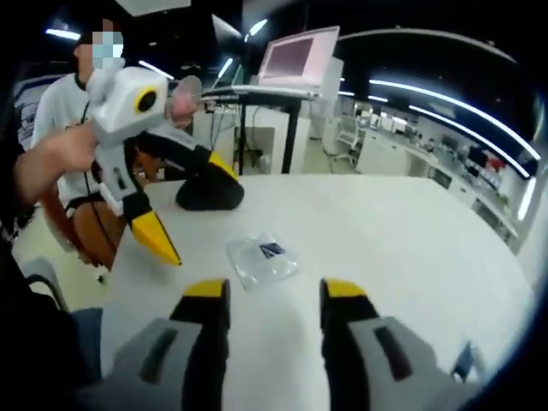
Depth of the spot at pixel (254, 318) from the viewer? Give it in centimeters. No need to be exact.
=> Approximately 12 centimeters.
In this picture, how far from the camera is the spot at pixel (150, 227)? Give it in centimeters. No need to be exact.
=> 11 centimeters, roughly.
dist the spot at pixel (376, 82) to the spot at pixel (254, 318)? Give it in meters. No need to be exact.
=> Somewhere around 5.29 meters.
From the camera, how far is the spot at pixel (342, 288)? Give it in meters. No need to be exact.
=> 0.09 meters, roughly.
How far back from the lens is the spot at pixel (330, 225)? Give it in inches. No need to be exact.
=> 9 inches from the camera.
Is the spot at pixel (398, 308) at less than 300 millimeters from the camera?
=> Yes
